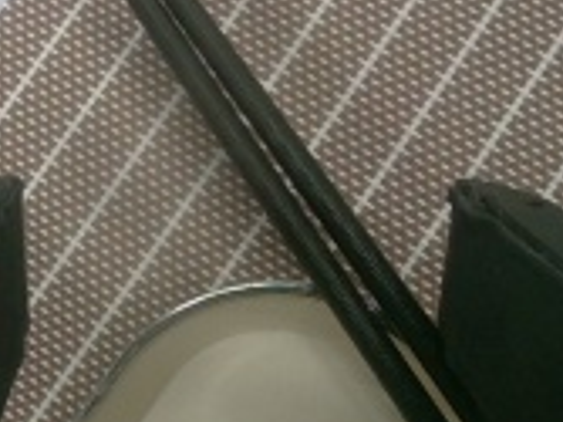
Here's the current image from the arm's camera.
Depth estimate for the chopsticks located at (298, 190), please. (Unit: inches) Answer in JSON. Answer: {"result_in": 5.2}
What depth does the camera see the spot at pixel (207, 251) at in inches? Answer in JSON. Answer: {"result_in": 5.2}
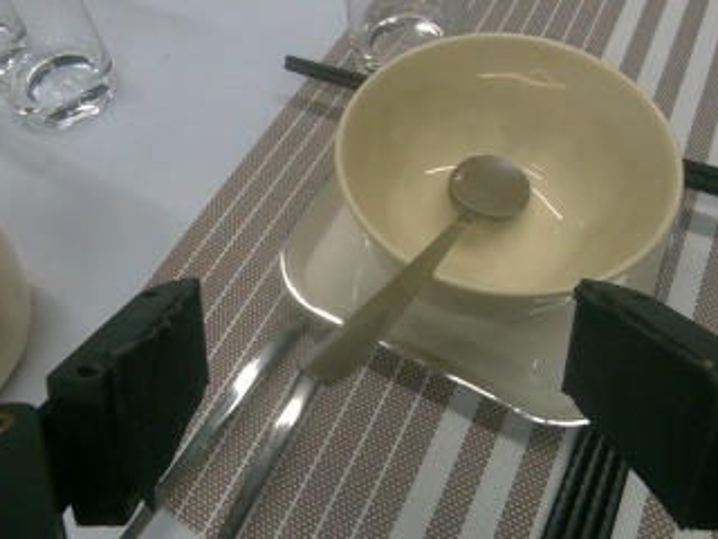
Depth estimate for the white square plate located at (492, 364), please. (Unit: inches) Answer in JSON. Answer: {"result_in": 8.2}
What depth does the camera see the spot at pixel (512, 171) at in inches? Answer in JSON. Answer: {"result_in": 8.8}
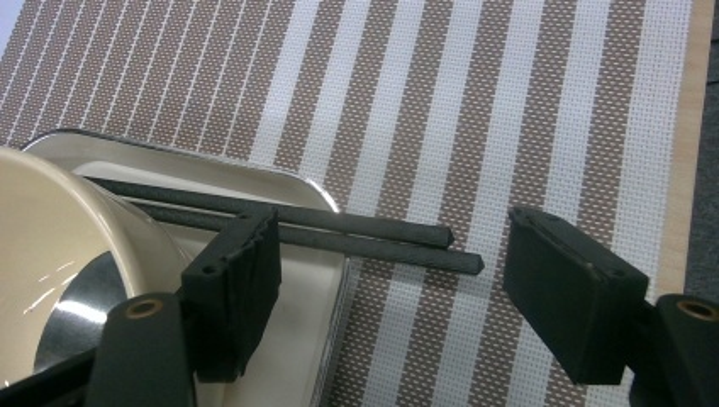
Depth estimate for the small square tray located at (280, 192), please. (Unit: inches) Answer in JSON. Answer: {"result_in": 5.5}
What depth does the camera see the spot at pixel (348, 185) at in inches? Answer in JSON. Answer: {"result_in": 5.6}
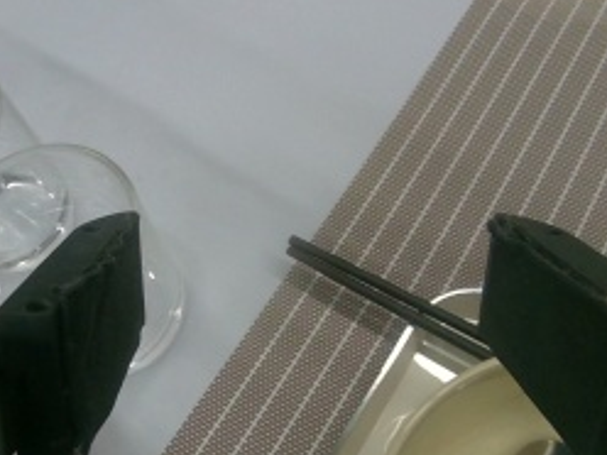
Depth estimate for the small dish located at (429, 429), please. (Unit: inches) Answer in JSON. Answer: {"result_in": 6.5}
What depth does the camera see the spot at pixel (539, 172) at in inches? Answer in JSON. Answer: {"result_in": 10.5}
